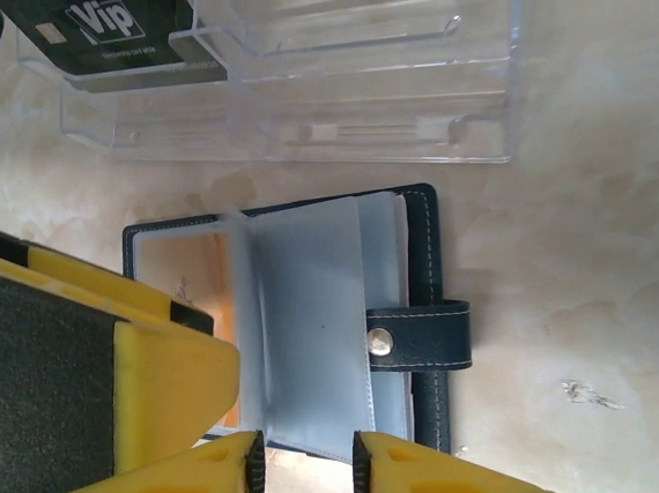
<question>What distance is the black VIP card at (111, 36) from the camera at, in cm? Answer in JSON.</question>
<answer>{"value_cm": 17.5}</answer>
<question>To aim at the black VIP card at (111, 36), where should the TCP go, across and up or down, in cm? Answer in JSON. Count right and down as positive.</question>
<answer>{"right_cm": -7.6, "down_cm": -8.2}</answer>
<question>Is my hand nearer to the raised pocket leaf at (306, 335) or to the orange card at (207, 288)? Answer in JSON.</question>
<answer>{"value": "raised pocket leaf"}</answer>
